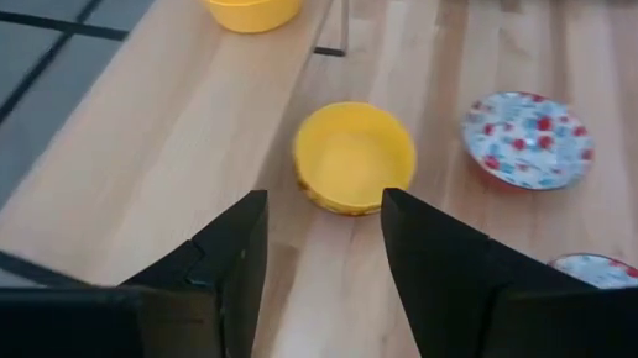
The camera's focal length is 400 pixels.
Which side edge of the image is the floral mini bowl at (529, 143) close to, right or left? Right.
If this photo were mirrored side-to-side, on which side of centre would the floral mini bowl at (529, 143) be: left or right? Left.
